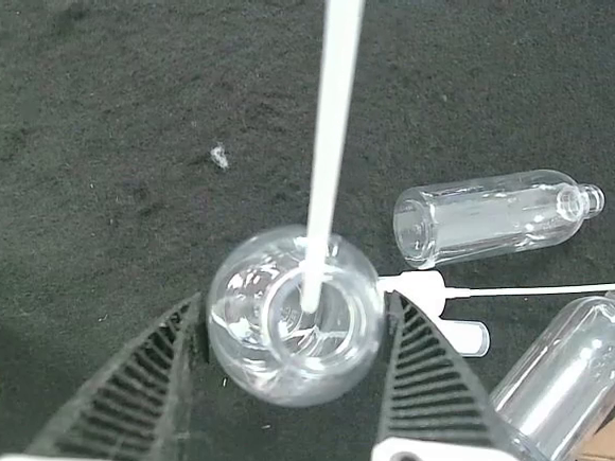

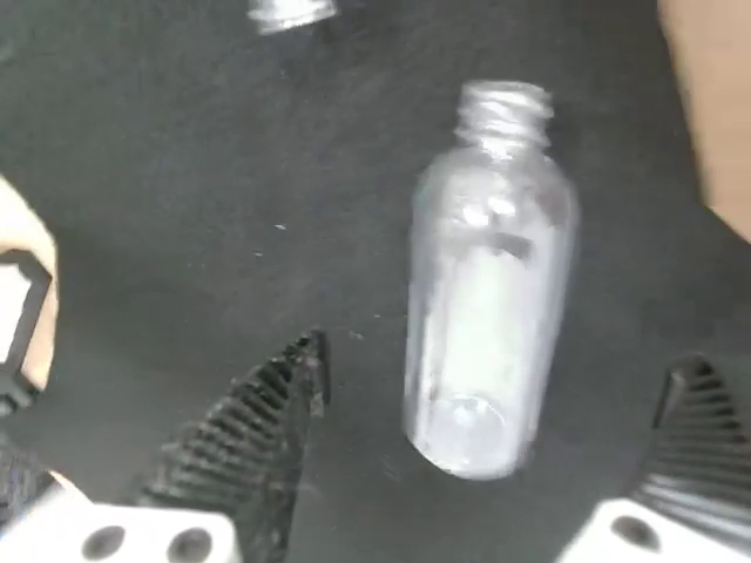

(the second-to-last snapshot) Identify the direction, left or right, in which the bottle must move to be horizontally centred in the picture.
left
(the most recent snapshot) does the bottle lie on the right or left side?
right
